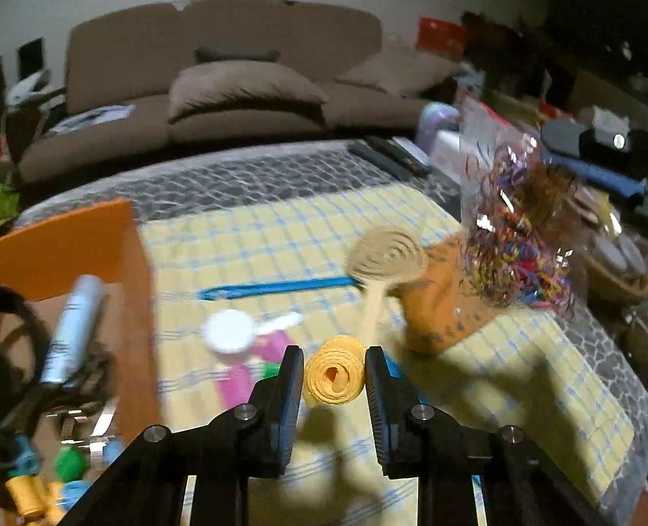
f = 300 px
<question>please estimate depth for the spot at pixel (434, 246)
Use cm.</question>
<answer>37.7 cm</answer>
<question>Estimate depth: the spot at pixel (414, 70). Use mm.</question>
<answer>1229 mm</answer>
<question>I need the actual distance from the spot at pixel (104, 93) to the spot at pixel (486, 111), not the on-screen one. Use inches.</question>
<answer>60.4 in</answer>
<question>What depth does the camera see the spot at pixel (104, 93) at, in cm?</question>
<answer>97.3 cm</answer>
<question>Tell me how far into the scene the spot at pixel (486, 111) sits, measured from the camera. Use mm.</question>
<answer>484 mm</answer>
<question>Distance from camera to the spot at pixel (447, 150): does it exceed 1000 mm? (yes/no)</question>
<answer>No</answer>
